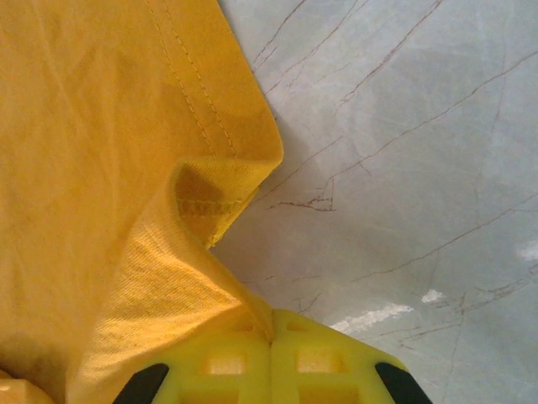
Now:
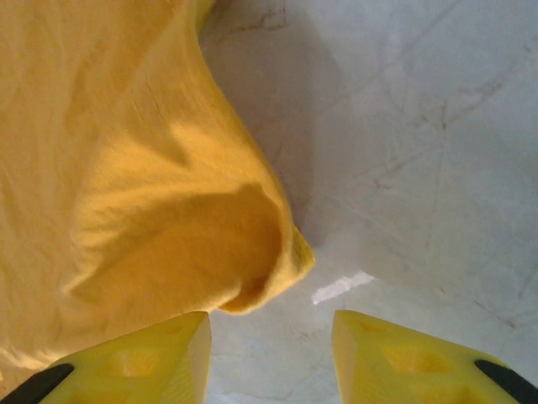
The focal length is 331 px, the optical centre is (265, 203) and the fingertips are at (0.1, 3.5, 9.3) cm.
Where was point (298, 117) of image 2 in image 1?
[334, 280]
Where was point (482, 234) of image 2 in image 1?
[492, 399]
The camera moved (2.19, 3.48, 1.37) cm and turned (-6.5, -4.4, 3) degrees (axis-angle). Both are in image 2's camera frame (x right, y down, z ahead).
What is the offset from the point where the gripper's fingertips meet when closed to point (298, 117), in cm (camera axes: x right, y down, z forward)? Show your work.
Match in image 1: (334, 280)
Lens distortion: small
With the camera's turn undone = (334, 280) rotated by (6.5, 4.4, -3) degrees = (362, 238)
Shift in y = 238 − 117 = 121 px
Pixels from centre = 238 − 203 = 35 px
Depth = (focal length × move down − pixels from centre × move ahead) ÷ shift = (331 × 3.48 − 35 × 1.37) ÷ 121 = (1151.88 − 47.95) ÷ 121 = 1103.93 ÷ 121 = 9.1 cm
Right of the camera = (x − centre x) × depth ÷ focal length = (298 − 265) × 9.1 ÷ 331 = 0.9 cm
Down from the camera = (y − centre y) × depth ÷ focal length = (117 − 203) × 9.1 ÷ 331 = -2.4 cm
From the fingertips = (right, down, depth) − fingertips = (0.9, -2.4, 9.1) − (0.1, 3.5, 9.3) = (0.8, -5.9, -0.2) cm
Between the fingers? no
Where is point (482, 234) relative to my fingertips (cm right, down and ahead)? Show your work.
Match in image 1: (492, 399)
Lens distortion: small
With the camera's turn undone = (492, 399) rotated by (6.5, 4.4, -3) degrees = (526, 348)
Shift in y = 348 − 234 = 114 px
Pixels from centre = 348 − 203 = 145 px
Depth = (focal length × move down − pixels from centre × move ahead) ÷ shift = (331 × 3.48 − 145 × 1.37) ÷ 114 = (1151.88 − 198.65) ÷ 114 = 953.23 ÷ 114 = 8.4 cm
Right of the camera = (x − centre x) × depth ÷ focal length = (482 − 265) × 8.4 ÷ 331 = 5.5 cm
Down from the camera = (y − centre y) × depth ÷ focal length = (234 − 203) × 8.4 ÷ 331 = 0.8 cm
From the fingertips = (right, down, depth) − fingertips = (5.5, 0.8, 8.4) − (0.1, 3.5, 9.3) = (5.4, -2.7, -0.9) cm
Between the fingers? no
